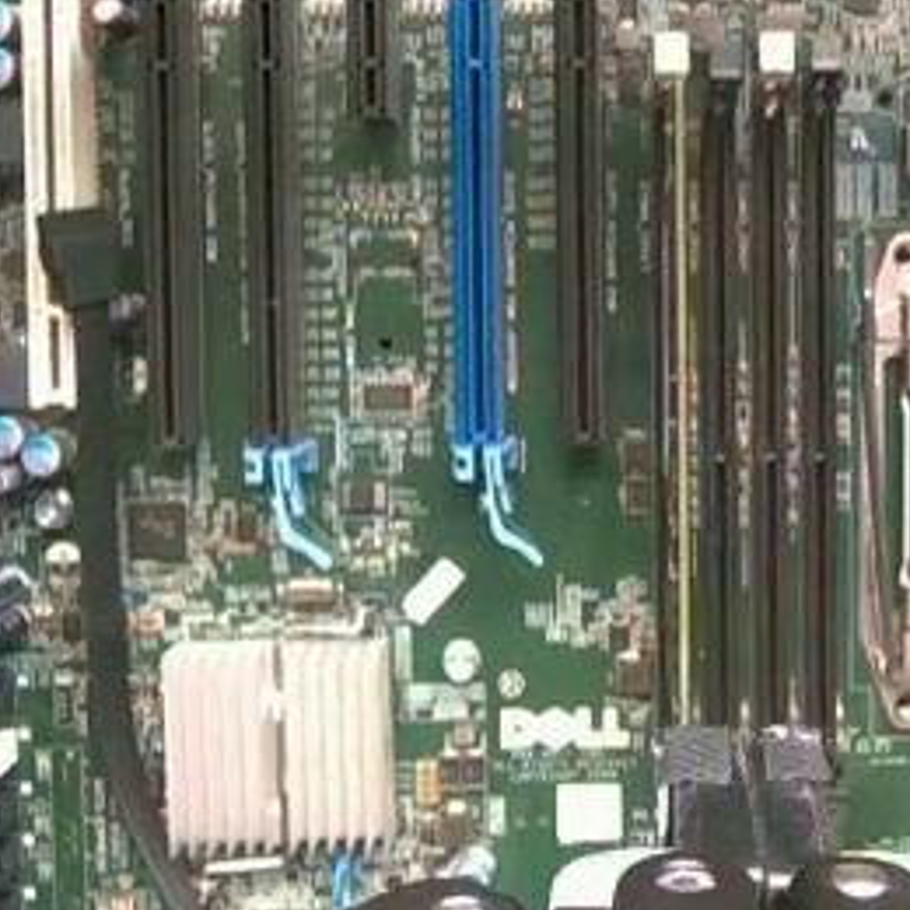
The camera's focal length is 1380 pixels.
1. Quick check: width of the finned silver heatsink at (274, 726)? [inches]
1.7
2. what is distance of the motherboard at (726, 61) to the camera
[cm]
26.4
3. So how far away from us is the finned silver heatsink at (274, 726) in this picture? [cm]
27.4
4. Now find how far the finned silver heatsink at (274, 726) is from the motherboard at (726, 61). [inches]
6.2
